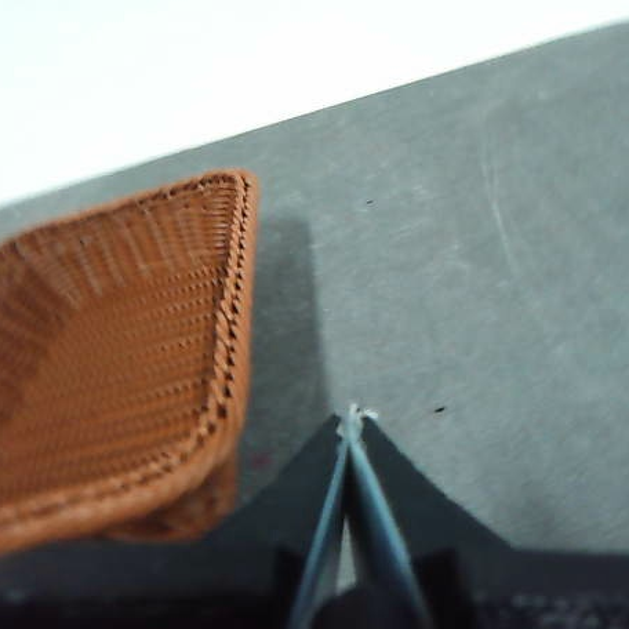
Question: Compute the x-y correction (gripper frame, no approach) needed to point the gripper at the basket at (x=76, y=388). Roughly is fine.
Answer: 16 centimetres to the left; 10 centimetres down

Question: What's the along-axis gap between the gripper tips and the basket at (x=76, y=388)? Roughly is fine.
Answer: about 20 centimetres

